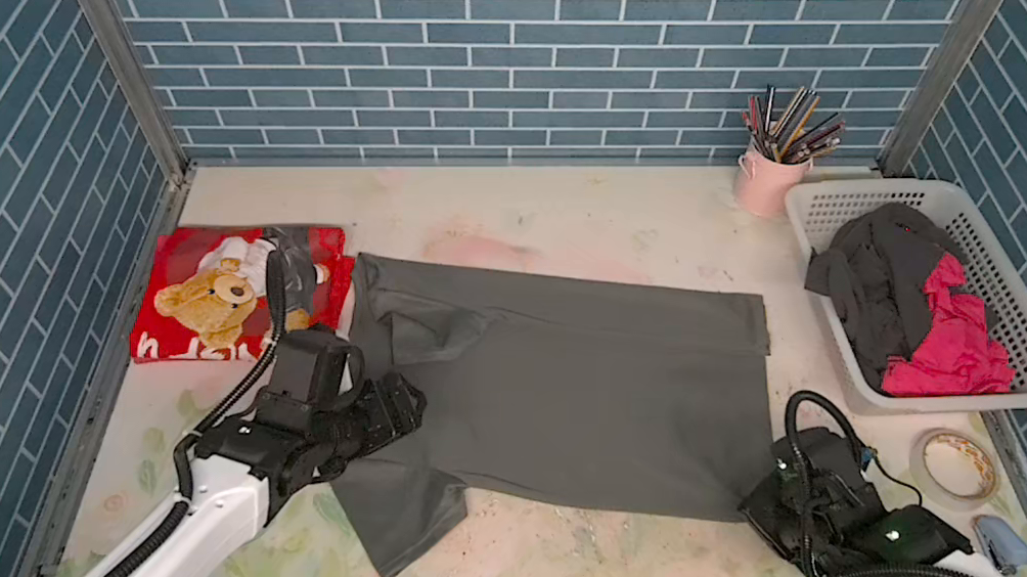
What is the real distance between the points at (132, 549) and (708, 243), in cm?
87.4
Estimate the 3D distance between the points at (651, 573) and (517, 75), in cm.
70.3
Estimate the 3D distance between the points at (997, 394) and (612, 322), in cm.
46.6
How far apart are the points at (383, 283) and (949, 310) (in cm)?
74.6
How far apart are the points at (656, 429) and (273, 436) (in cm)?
49.9
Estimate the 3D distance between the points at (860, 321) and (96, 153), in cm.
104.1
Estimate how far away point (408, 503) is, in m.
0.876
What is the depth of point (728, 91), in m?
1.167
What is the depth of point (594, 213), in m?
1.190
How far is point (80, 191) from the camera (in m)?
1.002
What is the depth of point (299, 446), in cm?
62.4
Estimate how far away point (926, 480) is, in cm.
88.9
